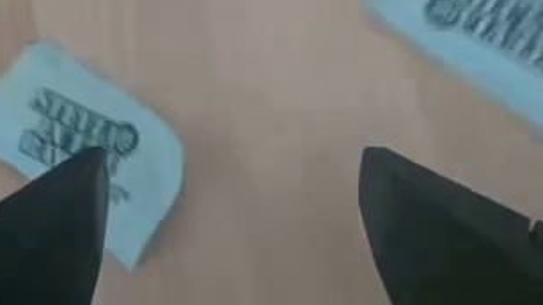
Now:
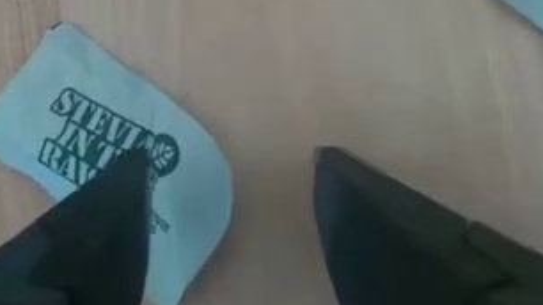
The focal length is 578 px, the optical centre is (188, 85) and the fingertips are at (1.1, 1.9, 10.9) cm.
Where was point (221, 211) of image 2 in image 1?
[173, 182]
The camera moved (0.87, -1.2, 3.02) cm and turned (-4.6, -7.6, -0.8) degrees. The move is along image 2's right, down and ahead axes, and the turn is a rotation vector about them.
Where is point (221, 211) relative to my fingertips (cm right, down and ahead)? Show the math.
In image 1: (173, 182)
Lens distortion: small
Corrected for the turn = (173, 182) rotated by (4.6, 7.6, 0.8) degrees = (249, 135)
Shift in y = 135 − 211 = -76 px
Pixels from centre = 135 − 85 = 50 px
Depth = (focal length × move down − pixels from centre × move ahead) ÷ shift = (578 × (-1.2) − 50 × 3.02) ÷ (-76) = (-693.6 − 151) ÷ (-76) = -844.6 ÷ (-76) = 11.1 cm
Right of the camera = (x − centre x) × depth ÷ focal length = (221 − 188) × 11.1 ÷ 578 = 0.6 cm
Down from the camera = (y − centre y) × depth ÷ focal length = (211 − 85) × 11.1 ÷ 578 = 2.4 cm
Offset = (right, down, depth) − fingertips = (0.6, 2.4, 11.1) − (1.1, 1.9, 10.9) = (-0.5, 0.5, 0.2) cm
Is that point where the fingertips would close? yes
